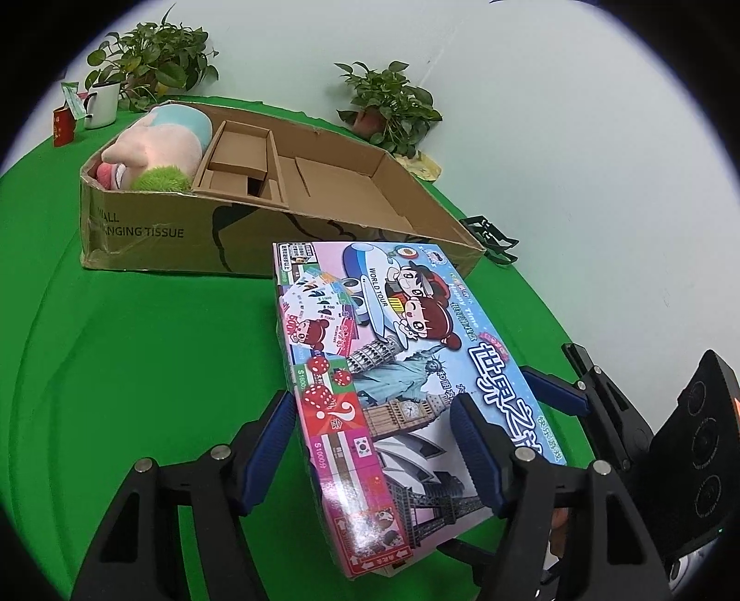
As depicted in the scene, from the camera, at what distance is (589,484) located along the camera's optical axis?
54 mm

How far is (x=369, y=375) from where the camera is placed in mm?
123

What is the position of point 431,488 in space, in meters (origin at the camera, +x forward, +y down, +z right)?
(0.096, 0.067, 0.023)

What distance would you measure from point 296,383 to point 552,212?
722 millimetres

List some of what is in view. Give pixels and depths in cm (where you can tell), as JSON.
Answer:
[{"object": "green table", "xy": [139, 347], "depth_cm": 13.7}, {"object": "plush toy", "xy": [157, 148]}, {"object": "long cardboard box", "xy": [286, 185]}, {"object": "game box", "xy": [370, 393], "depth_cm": 11.7}]

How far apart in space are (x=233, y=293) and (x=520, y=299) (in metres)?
0.524

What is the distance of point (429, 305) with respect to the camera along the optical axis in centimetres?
16.1

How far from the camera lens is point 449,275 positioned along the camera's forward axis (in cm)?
18.5

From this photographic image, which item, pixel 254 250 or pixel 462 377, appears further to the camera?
pixel 254 250

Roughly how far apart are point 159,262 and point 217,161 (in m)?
0.149

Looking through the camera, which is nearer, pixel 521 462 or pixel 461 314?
pixel 521 462

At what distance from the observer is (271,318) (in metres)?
0.215

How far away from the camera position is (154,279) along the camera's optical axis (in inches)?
6.79

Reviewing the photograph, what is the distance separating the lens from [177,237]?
0.163 meters

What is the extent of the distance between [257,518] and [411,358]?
0.122 metres

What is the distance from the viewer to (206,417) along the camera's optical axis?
0.140m

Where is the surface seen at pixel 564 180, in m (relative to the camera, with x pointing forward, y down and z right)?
(0.528, -0.348, 0.472)

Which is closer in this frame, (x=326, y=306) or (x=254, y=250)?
(x=326, y=306)
